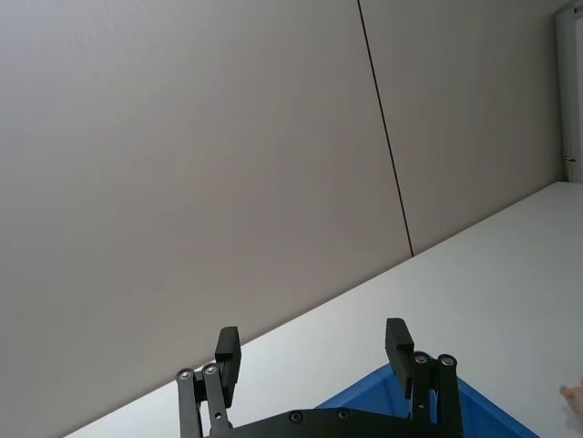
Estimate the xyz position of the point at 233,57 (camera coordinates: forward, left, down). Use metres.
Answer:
(0.498, 0.083, -0.216)

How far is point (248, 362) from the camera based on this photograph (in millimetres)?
525

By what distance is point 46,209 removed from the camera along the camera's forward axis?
43.8 centimetres

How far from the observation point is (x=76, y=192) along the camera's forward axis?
1.469ft

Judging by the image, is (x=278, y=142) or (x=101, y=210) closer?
(x=101, y=210)

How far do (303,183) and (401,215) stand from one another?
0.206 meters

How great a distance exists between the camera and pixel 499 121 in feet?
2.299

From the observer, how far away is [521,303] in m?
0.487

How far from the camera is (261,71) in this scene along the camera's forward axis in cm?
51.6

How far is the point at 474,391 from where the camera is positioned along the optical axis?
0.296m

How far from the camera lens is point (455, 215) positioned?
0.708 metres

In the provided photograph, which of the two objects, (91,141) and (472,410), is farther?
(91,141)

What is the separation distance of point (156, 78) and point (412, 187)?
17.98 inches

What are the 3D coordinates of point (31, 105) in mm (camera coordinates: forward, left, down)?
(416, 306, -126)

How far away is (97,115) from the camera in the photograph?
0.443m

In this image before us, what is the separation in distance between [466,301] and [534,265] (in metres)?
0.137

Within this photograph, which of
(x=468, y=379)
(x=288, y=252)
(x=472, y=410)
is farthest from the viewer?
(x=288, y=252)

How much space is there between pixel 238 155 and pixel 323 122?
0.148 meters

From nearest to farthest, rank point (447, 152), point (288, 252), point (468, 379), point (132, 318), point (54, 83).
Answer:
point (468, 379), point (54, 83), point (132, 318), point (288, 252), point (447, 152)

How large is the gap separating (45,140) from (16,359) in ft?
0.908

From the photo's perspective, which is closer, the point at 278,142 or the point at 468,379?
the point at 468,379

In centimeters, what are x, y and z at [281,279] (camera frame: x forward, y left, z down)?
(58.2, 2.0, 10.7)

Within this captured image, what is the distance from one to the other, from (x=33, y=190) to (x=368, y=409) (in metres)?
0.447
